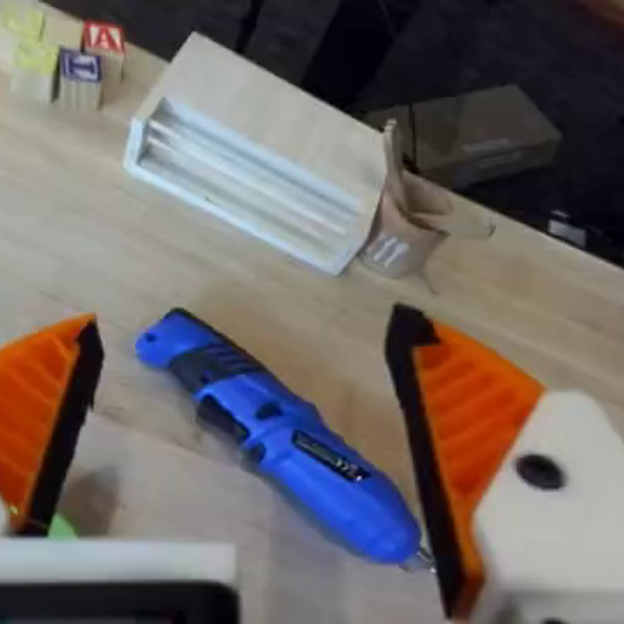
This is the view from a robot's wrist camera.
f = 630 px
How long is the screwdriver from one end to the other? Measure in inches. 8.8
Let me know the depth of the screwdriver. Measure in inches. 15.0
How wide does the screwdriver measure? Measure in inches. 2.1
